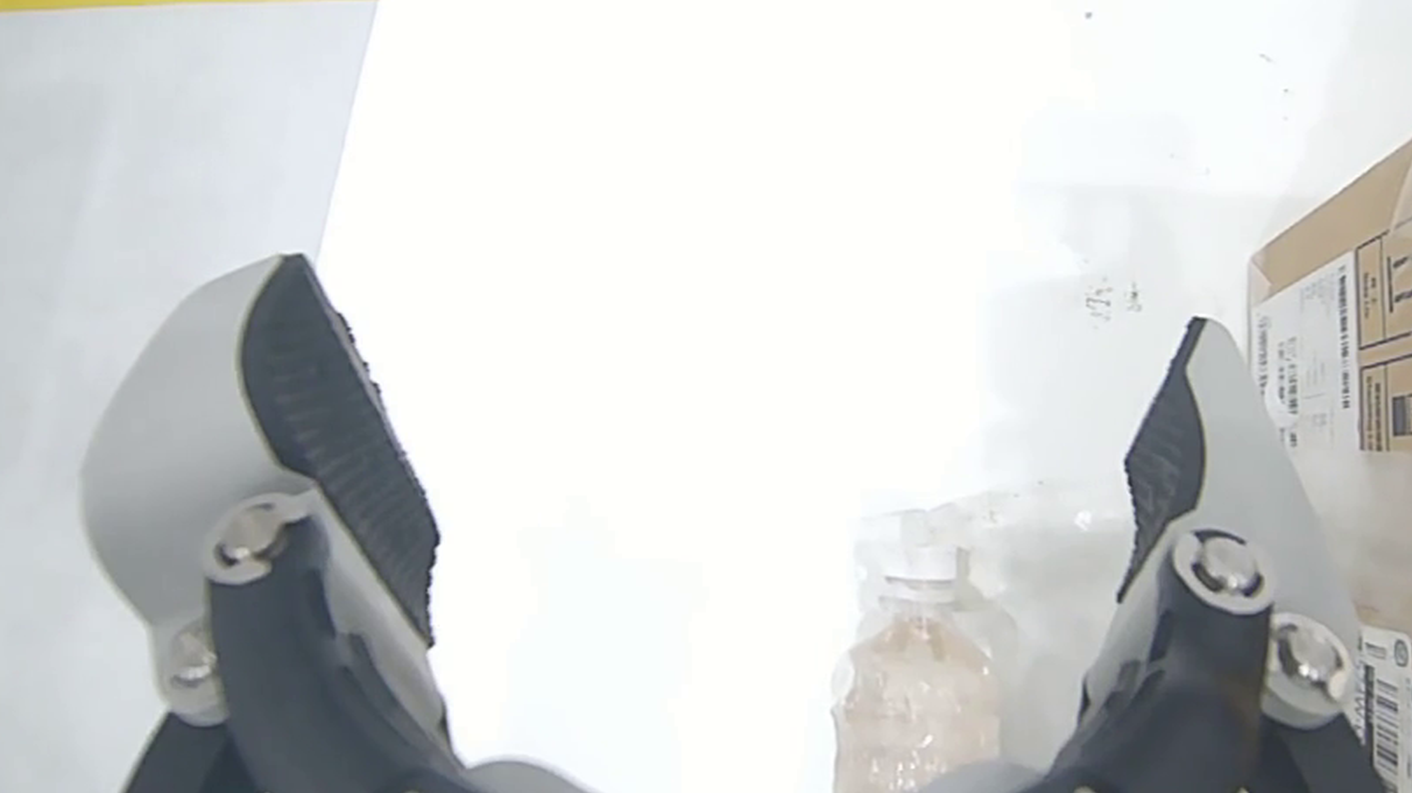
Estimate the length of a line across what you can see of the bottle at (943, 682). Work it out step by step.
Actual span ≈ 5.9 cm
Opposite edges: (849, 680), (998, 684)
Span in pixels = √((998 − 849)² + (684 − 680)²) = 149 px
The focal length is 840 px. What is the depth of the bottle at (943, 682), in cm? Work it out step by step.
Distance from the camera = focal length × actual span / span in pixels = 840 × 5.9 / 149 = 33.3 cm
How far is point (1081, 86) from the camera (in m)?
0.402
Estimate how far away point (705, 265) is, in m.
0.411
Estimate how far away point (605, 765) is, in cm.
36.8
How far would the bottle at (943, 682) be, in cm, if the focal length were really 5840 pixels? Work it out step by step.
Distance from the camera = focal length × actual span / span in pixels = 5840 × 5.9 / 149 = 231.2 cm
